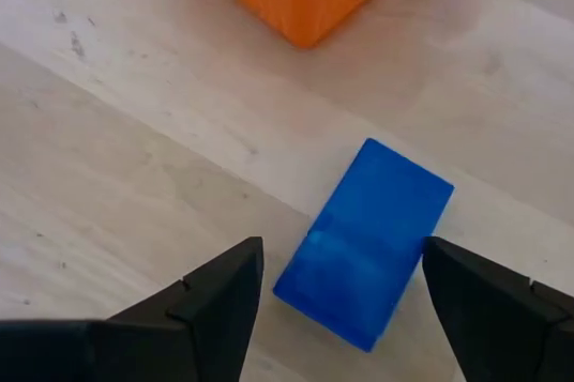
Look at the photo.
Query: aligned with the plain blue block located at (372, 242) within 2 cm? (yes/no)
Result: yes
